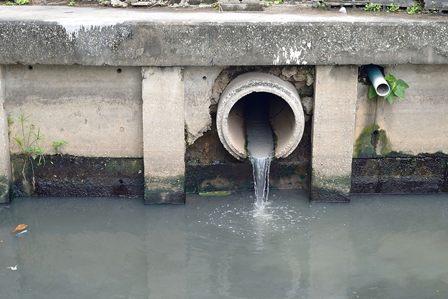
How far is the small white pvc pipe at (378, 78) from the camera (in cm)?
590.2
